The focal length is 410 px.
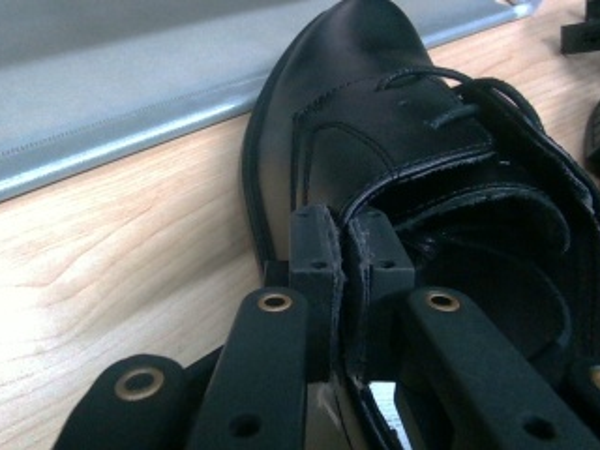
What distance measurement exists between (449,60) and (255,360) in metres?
0.328

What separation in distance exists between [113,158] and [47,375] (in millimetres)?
111

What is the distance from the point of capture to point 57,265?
0.187 metres

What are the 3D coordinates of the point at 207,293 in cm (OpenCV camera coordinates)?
(-4.5, 3.3, 19.6)

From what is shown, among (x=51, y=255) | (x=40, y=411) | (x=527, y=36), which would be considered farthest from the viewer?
(x=527, y=36)

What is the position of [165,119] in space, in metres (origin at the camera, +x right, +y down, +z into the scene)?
(-0.077, -0.061, 0.234)

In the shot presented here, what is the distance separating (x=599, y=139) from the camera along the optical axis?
29.0 centimetres

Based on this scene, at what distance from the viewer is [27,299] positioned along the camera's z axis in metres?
0.178

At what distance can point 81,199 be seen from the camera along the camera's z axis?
205 mm

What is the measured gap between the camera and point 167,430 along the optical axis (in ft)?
0.174

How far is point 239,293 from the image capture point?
19.9cm

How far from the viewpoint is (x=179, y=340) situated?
18.3 cm

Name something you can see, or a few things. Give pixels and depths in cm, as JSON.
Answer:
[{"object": "shoe", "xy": [422, 160], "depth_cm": 11.0}]

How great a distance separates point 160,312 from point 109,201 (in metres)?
0.065

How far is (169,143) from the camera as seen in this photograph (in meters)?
0.232

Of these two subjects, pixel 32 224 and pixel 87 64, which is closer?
pixel 32 224

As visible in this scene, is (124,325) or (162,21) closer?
(124,325)

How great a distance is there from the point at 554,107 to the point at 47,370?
1.242 ft
